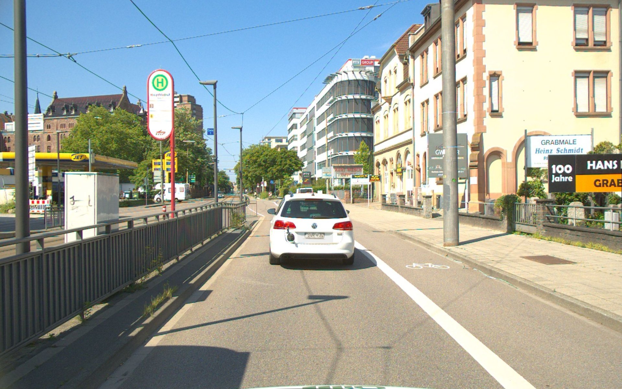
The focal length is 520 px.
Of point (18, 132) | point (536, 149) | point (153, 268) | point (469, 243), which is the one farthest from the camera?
point (536, 149)

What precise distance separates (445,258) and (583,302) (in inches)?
200

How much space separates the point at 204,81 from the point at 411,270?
9700 millimetres

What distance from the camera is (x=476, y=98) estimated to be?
89.9ft

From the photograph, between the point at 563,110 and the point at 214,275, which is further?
the point at 563,110

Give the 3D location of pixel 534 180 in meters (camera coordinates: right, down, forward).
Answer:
(7.13, -0.35, 17.10)

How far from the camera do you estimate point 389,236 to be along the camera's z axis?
17463 mm

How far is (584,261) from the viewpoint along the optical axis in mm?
9987

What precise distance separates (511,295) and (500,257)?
11.0ft

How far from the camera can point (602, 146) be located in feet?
57.1

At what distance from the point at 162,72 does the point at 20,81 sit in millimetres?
6403

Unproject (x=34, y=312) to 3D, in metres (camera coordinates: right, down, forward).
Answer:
(-2.39, 0.98, 4.44)

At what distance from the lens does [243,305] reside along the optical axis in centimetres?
686

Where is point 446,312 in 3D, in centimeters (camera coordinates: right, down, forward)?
(163, 143, 650)

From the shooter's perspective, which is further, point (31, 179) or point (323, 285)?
point (323, 285)

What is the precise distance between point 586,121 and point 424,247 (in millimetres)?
19331

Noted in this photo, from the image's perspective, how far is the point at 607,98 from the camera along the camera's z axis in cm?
2859

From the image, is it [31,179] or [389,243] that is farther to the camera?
[389,243]

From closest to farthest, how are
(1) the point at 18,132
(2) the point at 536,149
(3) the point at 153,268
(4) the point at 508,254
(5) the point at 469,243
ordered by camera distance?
1. (1) the point at 18,132
2. (3) the point at 153,268
3. (4) the point at 508,254
4. (5) the point at 469,243
5. (2) the point at 536,149

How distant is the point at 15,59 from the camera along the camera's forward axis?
15.0ft

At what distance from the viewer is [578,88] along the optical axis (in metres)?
28.6

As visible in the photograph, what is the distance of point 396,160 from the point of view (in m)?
46.1

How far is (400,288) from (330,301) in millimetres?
1403
